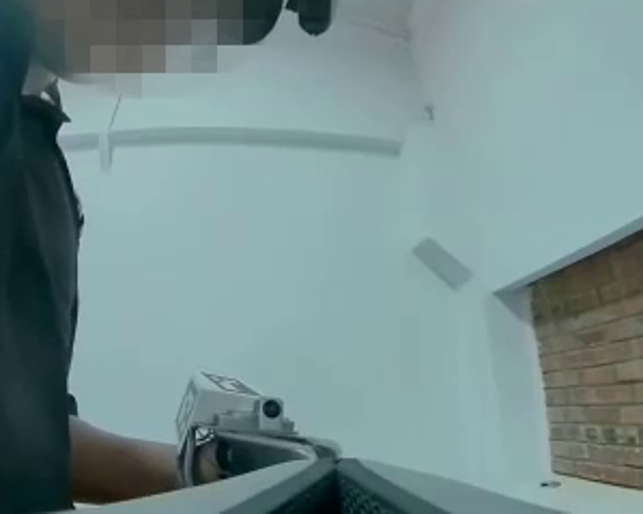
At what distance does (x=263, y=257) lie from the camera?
1.188 m

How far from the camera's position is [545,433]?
87.3 cm

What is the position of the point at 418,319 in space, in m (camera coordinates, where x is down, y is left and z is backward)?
(0.228, -0.361, -1.165)

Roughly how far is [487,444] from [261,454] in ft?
3.462

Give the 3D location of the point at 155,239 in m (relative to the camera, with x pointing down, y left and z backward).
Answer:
(-0.076, 0.615, -1.165)

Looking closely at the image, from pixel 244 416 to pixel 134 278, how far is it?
102.3 centimetres

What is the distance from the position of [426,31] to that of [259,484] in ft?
6.713

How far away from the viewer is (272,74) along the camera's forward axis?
1.520 m

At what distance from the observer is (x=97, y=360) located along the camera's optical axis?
38.28 inches

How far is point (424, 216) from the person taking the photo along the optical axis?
48.83 inches

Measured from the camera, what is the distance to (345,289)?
3.864 feet

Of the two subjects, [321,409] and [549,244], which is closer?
[549,244]

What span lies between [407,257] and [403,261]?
0.091ft

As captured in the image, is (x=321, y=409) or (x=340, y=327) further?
(x=340, y=327)

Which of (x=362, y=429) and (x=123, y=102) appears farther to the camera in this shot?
(x=123, y=102)

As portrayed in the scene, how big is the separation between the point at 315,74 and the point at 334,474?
69.40 inches

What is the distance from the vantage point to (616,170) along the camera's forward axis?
60.3 cm

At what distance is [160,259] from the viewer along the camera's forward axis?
1.138m

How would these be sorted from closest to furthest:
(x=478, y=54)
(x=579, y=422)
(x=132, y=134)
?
(x=579, y=422) → (x=478, y=54) → (x=132, y=134)

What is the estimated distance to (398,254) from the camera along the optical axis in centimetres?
126.3

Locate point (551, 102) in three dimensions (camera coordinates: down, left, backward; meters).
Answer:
(-0.473, -0.650, -0.798)

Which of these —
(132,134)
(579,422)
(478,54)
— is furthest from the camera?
(132,134)

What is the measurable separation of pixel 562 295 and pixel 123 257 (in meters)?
1.535
